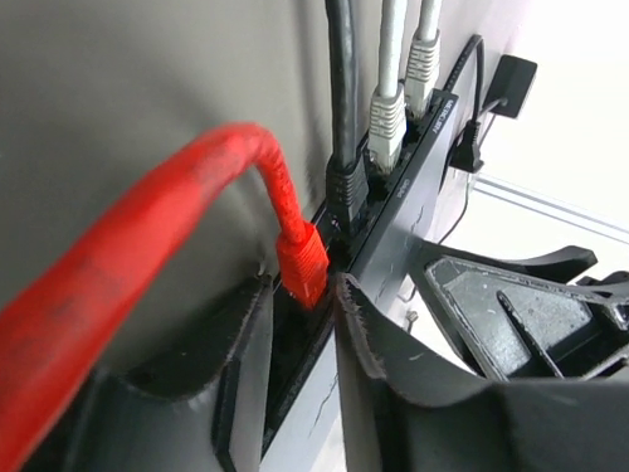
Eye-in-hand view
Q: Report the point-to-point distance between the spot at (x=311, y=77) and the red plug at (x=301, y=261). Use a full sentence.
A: A string stretched from the spot at (x=311, y=77) to the red plug at (x=301, y=261) would measure 1.9 inches.
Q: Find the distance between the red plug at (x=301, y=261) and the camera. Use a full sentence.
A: The distance from the camera to the red plug at (x=301, y=261) is 5.3 inches.
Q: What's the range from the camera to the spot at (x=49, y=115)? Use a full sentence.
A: The distance from the camera to the spot at (x=49, y=115) is 2.5 inches.
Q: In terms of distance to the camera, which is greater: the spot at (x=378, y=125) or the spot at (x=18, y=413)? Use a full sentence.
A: Of the spot at (x=378, y=125) and the spot at (x=18, y=413), the more distant from the viewpoint is the spot at (x=378, y=125).
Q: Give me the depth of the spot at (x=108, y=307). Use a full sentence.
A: Seen from the camera, the spot at (x=108, y=307) lies at a depth of 2.0 inches.
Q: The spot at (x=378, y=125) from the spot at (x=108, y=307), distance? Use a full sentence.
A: Between the spot at (x=378, y=125) and the spot at (x=108, y=307), the distance is 4.8 inches.
